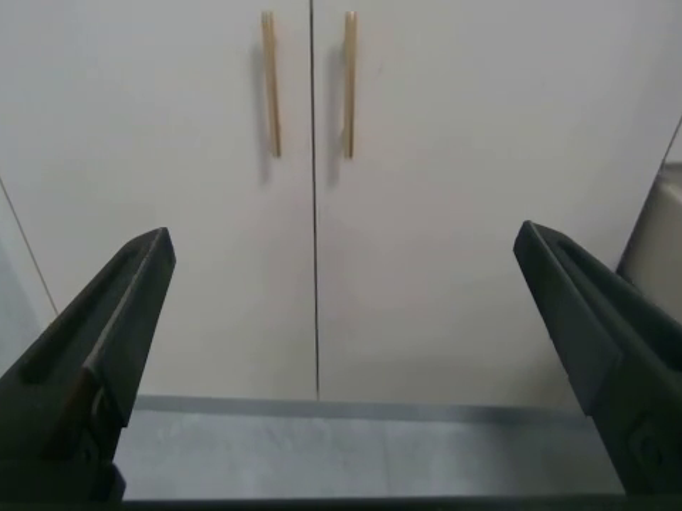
Q1. When you look at this photo, can you tell me which of the two, point (x=209, y=474) or point (x=195, y=98), is positioned farther away from the camera that took it?
A1. point (x=209, y=474)

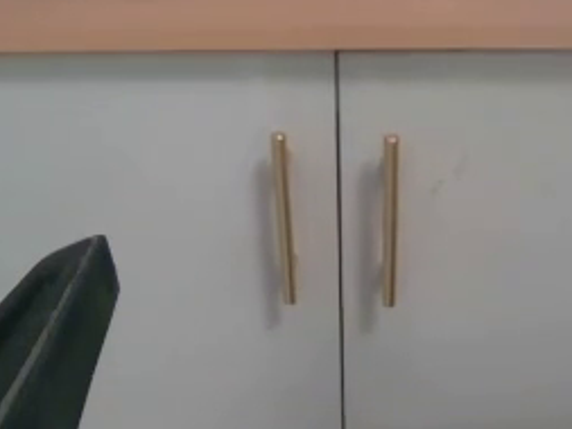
Q2. When you look at this photo, can you tell me which of the two, point (x=548, y=80) or point (x=211, y=373), is positioned farther away from the camera that took it?
A2. point (x=211, y=373)

